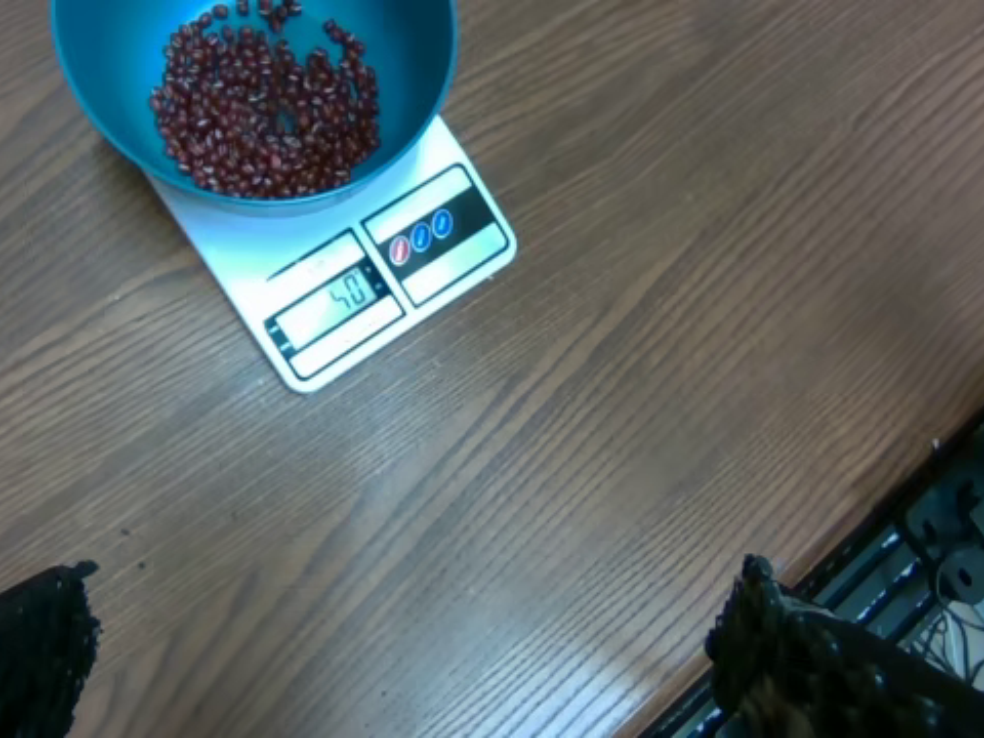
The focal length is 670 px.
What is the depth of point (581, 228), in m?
0.403
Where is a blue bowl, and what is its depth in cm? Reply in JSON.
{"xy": [109, 31], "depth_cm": 29.9}
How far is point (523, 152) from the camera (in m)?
0.403
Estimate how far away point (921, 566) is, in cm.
39.9
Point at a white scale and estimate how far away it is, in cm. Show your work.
Position in the image: (337, 275)
Opposite edges: (226, 292), (455, 140)
Apparent span = √((455 − 226)² + (292 − 140)²) = 275 px
True span ≈ 15.2 cm
Distance from the camera = focal length × true span / apparent span = 670 × 15.2 / 275 = 37.0 cm
